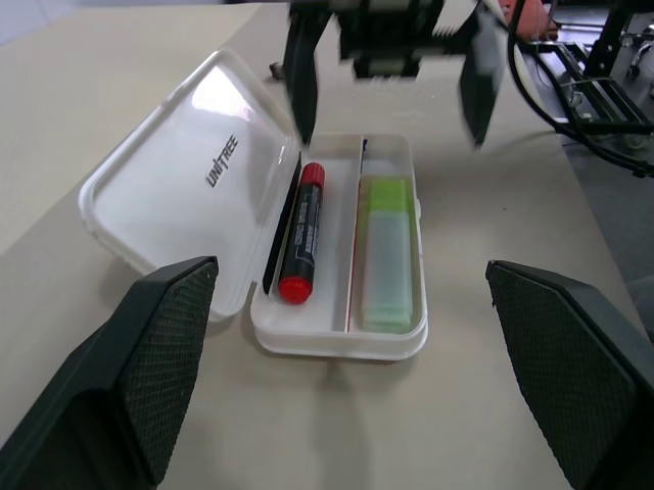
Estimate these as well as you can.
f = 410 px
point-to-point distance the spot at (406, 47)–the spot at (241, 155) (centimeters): 11
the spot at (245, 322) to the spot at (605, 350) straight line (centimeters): 15
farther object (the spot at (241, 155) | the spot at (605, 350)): spot at (241, 155)
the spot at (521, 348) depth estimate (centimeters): 9
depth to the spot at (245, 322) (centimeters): 19
